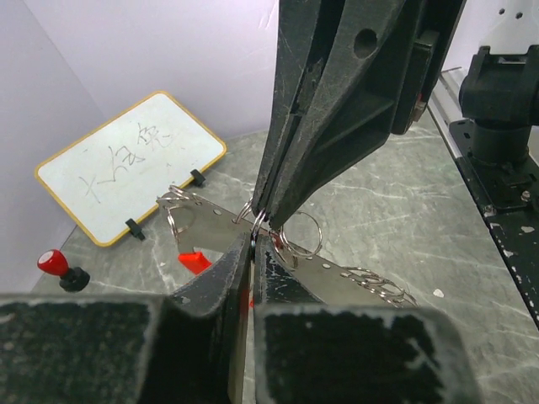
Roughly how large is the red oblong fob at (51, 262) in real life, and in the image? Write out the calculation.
True size: about 4.5 cm
Endpoints: (43, 253), (64, 275)
Size in the image = sqrt((64 - 43)^2 + (275 - 253)^2) = 30 px
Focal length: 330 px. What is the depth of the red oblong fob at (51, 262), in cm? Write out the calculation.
Depth = focal length * true size / size in the image = 330 * 4.5 / 30 = 49.5 cm
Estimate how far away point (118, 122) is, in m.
0.654
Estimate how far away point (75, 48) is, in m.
0.702
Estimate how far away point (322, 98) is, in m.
0.126
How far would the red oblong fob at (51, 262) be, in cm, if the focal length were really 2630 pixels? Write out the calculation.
Depth = focal length * true size / size in the image = 2630 * 4.5 / 30 = 394.5 cm
